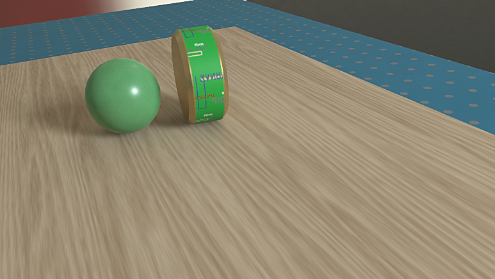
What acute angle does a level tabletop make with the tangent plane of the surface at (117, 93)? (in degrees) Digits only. 65
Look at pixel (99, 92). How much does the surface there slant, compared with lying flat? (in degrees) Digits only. 63
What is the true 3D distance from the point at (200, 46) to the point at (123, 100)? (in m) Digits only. 0.08
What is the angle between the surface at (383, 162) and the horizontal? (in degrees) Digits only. 0
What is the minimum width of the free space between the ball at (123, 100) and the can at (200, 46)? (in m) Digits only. 0.02
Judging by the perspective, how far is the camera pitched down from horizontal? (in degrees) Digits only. 25
